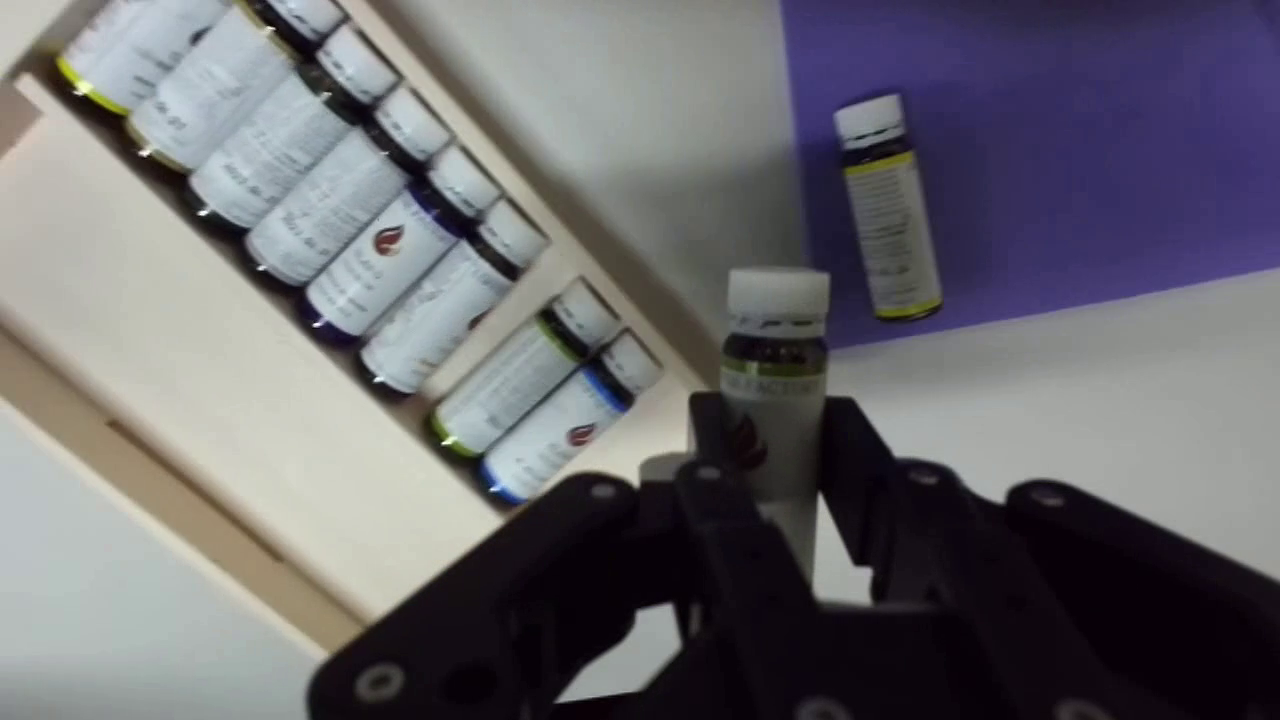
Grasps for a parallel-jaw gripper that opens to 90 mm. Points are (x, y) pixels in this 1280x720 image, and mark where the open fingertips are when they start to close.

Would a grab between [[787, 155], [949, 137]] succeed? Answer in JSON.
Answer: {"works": true}

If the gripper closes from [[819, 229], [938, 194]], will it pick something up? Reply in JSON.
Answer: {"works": true}

